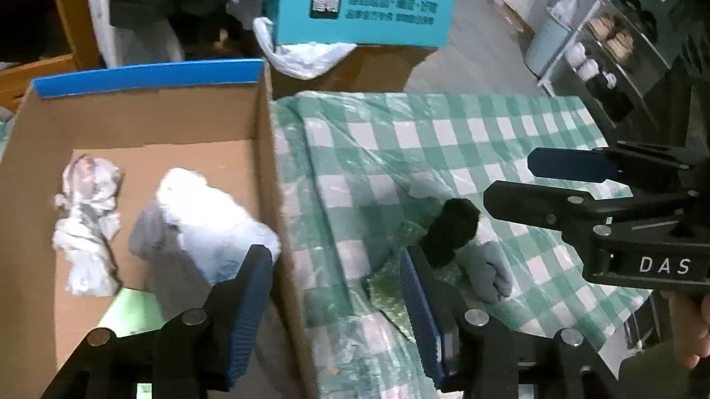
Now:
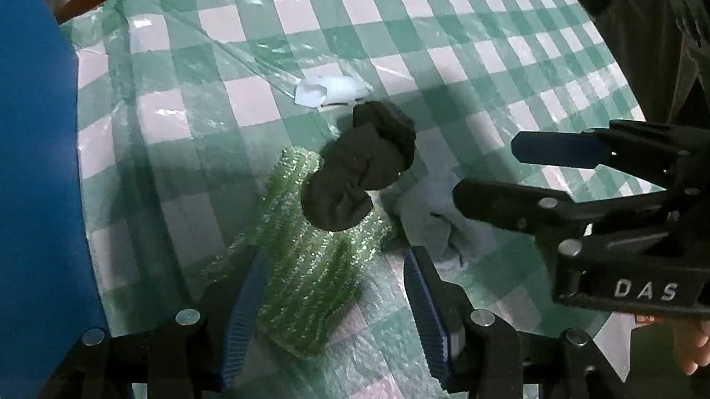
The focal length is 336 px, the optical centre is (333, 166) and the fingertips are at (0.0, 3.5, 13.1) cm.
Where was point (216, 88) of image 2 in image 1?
[363, 178]
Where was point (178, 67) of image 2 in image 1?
[340, 161]
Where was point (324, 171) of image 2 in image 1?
[428, 236]
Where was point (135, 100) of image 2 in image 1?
[315, 176]
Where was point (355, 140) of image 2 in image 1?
[445, 218]
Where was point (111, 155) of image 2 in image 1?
[297, 209]
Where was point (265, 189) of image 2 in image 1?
[394, 244]
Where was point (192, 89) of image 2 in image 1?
[350, 176]
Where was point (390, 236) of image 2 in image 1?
[458, 278]
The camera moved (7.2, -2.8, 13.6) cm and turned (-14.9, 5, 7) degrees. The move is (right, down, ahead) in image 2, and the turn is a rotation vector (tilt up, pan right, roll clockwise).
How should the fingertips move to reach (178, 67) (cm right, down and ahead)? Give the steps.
In image 1: (340, 161)
Lens distortion: too large to triangulate
Estimated depth ≈ 19.4 cm
Right of the camera ≈ -10.0 cm
Down from the camera ≈ -6.4 cm
Offset = (right, down, depth) − fingertips = (-10.0, -6.4, 19.4) − (0.0, 3.5, 13.1) = (-10.0, -9.9, 6.3) cm
Would closing now pinch that exact spot? no
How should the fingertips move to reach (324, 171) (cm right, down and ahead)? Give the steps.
In image 1: (428, 236)
Lens distortion: too large to triangulate
Estimated depth ≈ 17.9 cm
Right of the camera = (x − centre x) × depth / focal length = (324 − 333) × 17.9 / 336 = -0.5 cm
Down from the camera = (y − centre y) × depth / focal length = (171 − 166) × 17.9 / 336 = 0.3 cm
Offset = (right, down, depth) − fingertips = (-0.5, 0.3, 17.9) − (0.0, 3.5, 13.1) = (-0.5, -3.2, 4.8) cm
Would closing now pinch that exact spot? no
